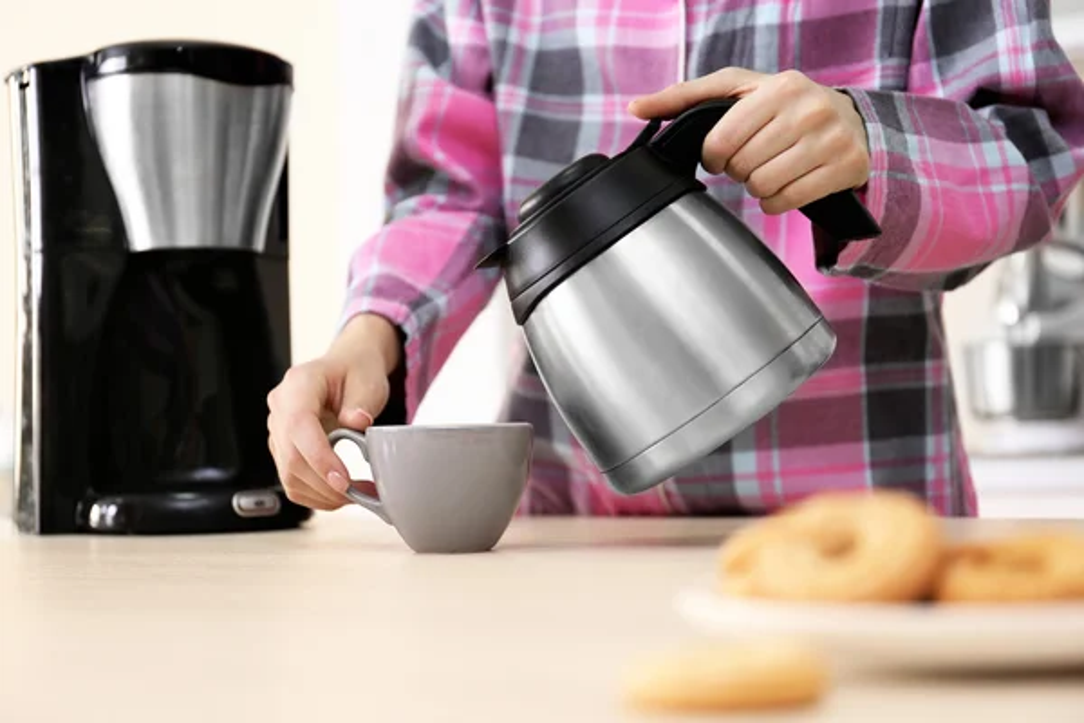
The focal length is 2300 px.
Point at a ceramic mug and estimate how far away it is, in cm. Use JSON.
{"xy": [445, 481], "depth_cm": 130.8}
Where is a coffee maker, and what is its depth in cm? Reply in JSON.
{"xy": [152, 288], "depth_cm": 160.9}
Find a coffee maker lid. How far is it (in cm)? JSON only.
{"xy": [192, 62], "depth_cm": 161.0}
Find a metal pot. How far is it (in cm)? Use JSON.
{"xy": [660, 304], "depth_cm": 125.0}
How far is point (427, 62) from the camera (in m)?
1.793
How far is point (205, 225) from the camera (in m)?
1.602
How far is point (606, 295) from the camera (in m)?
1.246
